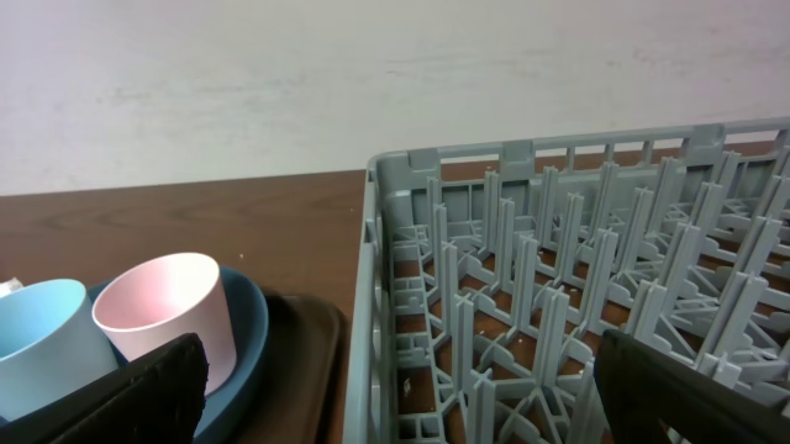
Seen from the wrist camera, the plate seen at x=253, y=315 is offset from the fingertips by 106 millimeters to the left.
Seen from the camera, the plate lies at a depth of 303 millimeters.
The light-blue cup sits 241 millimeters from the gripper's fingertips.
